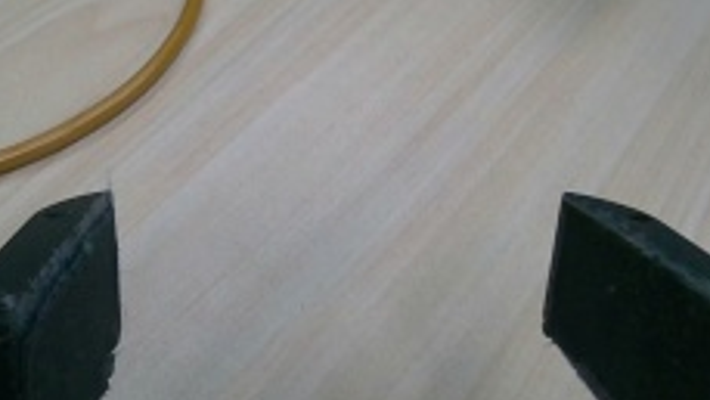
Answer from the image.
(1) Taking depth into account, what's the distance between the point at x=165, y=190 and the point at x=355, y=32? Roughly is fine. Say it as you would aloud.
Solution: Eight centimetres.
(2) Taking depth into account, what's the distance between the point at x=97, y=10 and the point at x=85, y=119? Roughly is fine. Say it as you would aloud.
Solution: Five centimetres.
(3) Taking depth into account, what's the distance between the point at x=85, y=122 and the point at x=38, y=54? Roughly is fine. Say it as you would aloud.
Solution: Four centimetres.
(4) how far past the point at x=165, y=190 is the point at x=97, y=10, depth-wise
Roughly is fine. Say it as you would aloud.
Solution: Three centimetres.
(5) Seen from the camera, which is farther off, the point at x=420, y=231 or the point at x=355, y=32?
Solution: The point at x=355, y=32.
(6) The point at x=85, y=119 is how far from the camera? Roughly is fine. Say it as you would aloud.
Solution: Seventeen centimetres.
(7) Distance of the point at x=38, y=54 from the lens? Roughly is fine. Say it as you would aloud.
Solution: Nineteen centimetres.
